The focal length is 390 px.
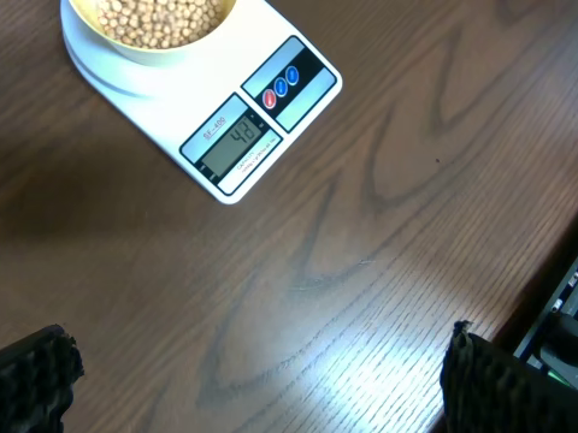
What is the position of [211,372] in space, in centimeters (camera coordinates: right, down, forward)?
(-6.2, 12.4, 30.6)

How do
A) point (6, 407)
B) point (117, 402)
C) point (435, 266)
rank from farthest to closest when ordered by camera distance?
point (435, 266) > point (117, 402) > point (6, 407)

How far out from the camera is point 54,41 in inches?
12.47

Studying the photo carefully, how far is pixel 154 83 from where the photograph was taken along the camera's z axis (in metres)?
0.292

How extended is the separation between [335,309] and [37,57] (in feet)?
1.073

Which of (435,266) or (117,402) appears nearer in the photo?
(117,402)

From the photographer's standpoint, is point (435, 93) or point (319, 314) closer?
point (319, 314)

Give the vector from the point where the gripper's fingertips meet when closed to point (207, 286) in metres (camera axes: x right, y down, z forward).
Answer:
(-0.059, 0.023, 0.219)

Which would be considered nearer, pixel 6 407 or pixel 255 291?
pixel 6 407

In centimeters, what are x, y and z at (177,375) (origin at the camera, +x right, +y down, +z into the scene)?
(-8.8, 12.5, 30.1)

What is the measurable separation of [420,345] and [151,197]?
0.259m

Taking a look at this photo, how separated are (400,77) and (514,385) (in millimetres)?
340

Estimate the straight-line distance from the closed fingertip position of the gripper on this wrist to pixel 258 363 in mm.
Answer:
235

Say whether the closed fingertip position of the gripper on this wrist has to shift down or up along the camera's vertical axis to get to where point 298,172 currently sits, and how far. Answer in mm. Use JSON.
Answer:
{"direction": "up", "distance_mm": 72}

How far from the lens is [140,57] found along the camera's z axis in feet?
0.859

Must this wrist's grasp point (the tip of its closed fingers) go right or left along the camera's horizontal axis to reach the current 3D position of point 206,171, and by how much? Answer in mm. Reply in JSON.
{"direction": "left", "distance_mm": 59}

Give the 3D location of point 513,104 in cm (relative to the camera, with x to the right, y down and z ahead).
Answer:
(21.4, -10.8, 38.5)

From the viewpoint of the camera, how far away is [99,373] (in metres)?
0.291

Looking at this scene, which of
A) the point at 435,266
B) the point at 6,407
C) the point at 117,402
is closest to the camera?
the point at 6,407

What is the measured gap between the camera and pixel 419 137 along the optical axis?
36.3 cm

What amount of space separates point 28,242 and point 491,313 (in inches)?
15.50

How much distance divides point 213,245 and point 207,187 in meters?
0.049

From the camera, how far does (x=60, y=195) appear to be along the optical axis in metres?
0.302

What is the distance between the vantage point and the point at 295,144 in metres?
0.342

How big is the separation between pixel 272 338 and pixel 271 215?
0.101 m

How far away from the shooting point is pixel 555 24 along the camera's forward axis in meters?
0.405

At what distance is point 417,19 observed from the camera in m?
0.379
